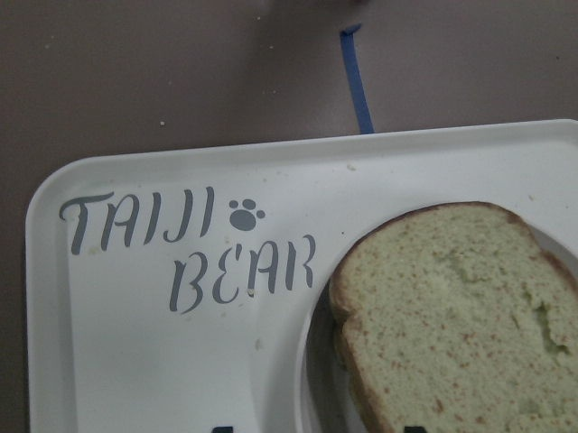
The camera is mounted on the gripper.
Comparing how far the tray seen at x=136, y=361 and the point at x=416, y=401 are from the camera, the farther is the tray seen at x=136, y=361.
The real-world distance between the tray seen at x=136, y=361 and the sandwich seen at x=461, y=316 is approximately 151 mm.
By my estimate, the sandwich seen at x=461, y=316 is 181 mm from the camera.
Along the camera's viewing axis, the point at x=434, y=384 is 168 mm out.
The estimated depth of the point at x=185, y=325 from the camera is 211 mm.
The distance from the camera to the point at x=503, y=336 is 177 mm.
The vector from the point at x=405, y=224 to the point at x=82, y=343 has a length of 163 mm.
